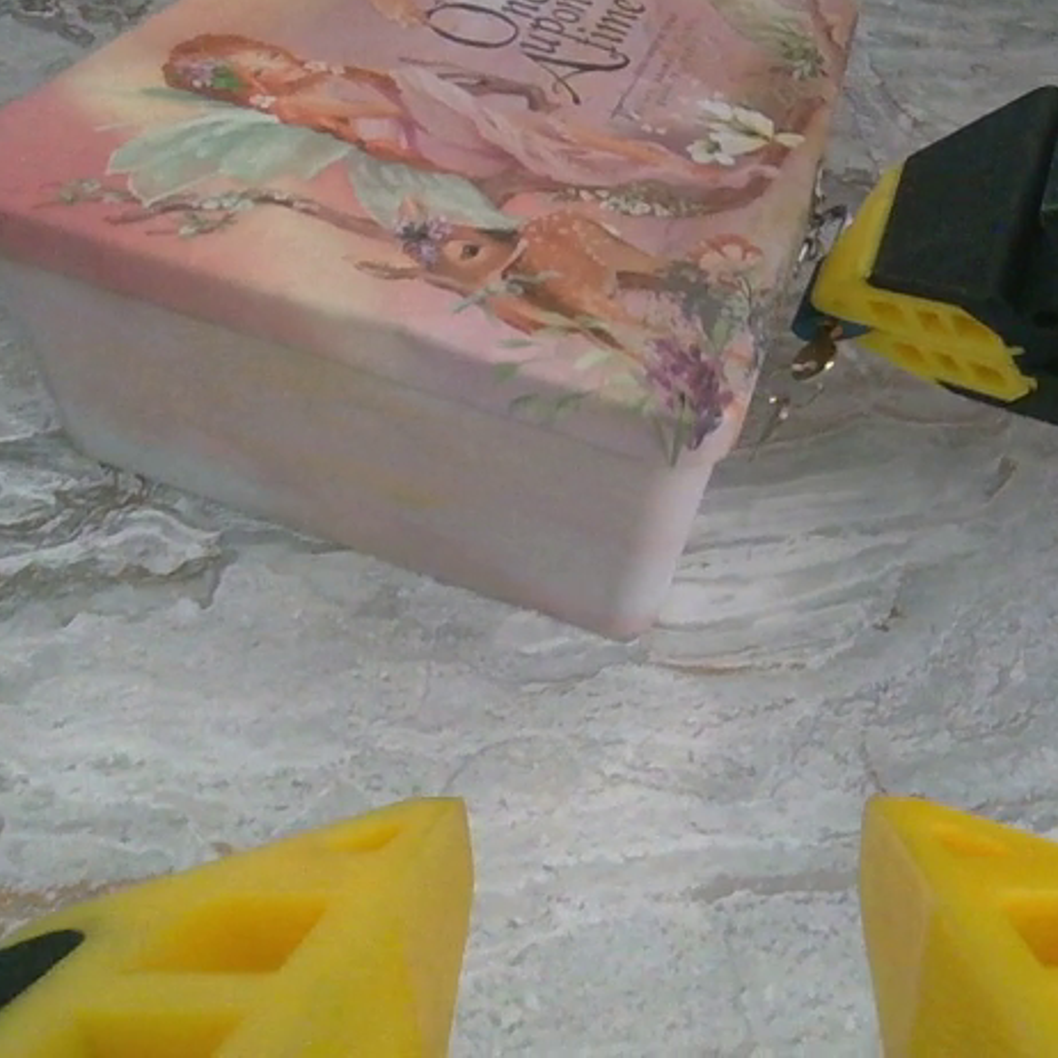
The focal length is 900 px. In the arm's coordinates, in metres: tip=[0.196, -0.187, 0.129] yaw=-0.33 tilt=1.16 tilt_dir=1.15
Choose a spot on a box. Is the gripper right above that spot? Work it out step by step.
Box: at (383, 255)
Going straight down, the gripper lands at: (555, 1053)
Offset right in the picture ≈ -0.055 m
Offset up in the picture ≈ 0.130 m
Picture right, in the arm's axes = (cos(yaw), sin(yaw)) = (cos(-0.33), sin(-0.33)) = (0.946, -0.324)
Picture up, in the arm's axes = (-sin(yaw), cos(yaw)) = (0.324, 0.946)
Move = offset right × picture right + offset up × picture up = -0.055 × (0.946, -0.324) + 0.130 × (0.324, 0.946) = (-0.010, 0.141) m
Target = tip + move = (0.196, -0.187) + (-0.010, 0.141) = (0.186, -0.046) m
Distance to move = √((-0.010)² + 0.141²) = 0.141 m
Lined up (within 0.02 m)? 0.141 ≥ 0.02, so no
